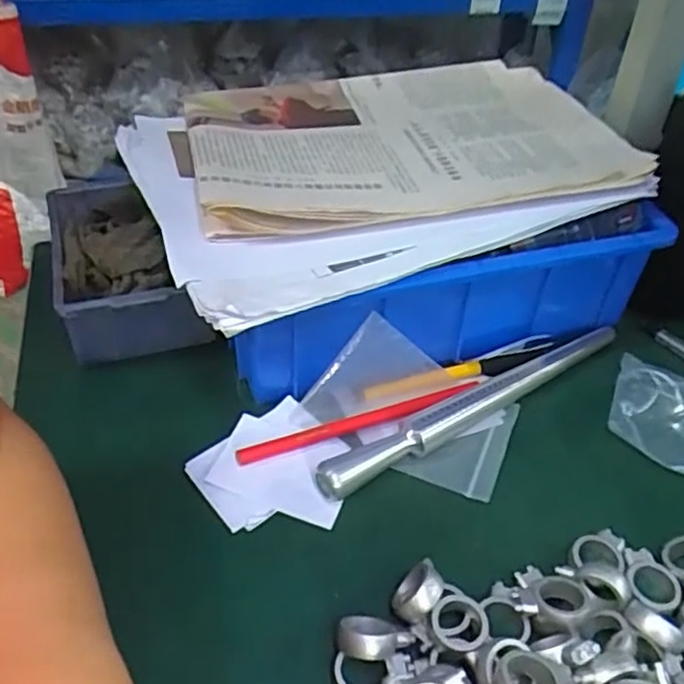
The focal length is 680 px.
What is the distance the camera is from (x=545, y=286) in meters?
0.42

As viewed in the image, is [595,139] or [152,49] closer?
[595,139]

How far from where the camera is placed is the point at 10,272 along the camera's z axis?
1.88 metres

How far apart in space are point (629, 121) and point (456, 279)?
197 millimetres

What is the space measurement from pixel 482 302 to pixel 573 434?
0.320 feet

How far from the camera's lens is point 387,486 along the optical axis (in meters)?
0.38

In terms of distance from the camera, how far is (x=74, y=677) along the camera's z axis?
19.9 cm

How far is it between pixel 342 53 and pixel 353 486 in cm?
167.1

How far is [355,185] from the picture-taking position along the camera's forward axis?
414 mm

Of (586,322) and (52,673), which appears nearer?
(52,673)

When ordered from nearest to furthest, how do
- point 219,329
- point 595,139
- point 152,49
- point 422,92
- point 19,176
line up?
point 219,329
point 595,139
point 422,92
point 19,176
point 152,49

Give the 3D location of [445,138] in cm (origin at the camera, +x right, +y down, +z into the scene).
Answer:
(7.1, -13.9, 45.9)

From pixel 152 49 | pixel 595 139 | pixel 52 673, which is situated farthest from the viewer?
pixel 152 49

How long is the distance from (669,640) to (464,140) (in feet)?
1.04

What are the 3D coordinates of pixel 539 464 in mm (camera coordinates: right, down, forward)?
(115, 71, 394)

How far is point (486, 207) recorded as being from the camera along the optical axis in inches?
15.96

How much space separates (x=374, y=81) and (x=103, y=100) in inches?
96.85

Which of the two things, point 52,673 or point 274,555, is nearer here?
point 52,673

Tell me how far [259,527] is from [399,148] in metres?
0.26

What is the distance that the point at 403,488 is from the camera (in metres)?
0.38

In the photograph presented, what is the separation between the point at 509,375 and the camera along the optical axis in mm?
418

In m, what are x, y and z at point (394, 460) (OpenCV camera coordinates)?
(0.029, 0.067, 0.379)

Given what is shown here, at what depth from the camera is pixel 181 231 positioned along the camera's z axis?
0.42 m
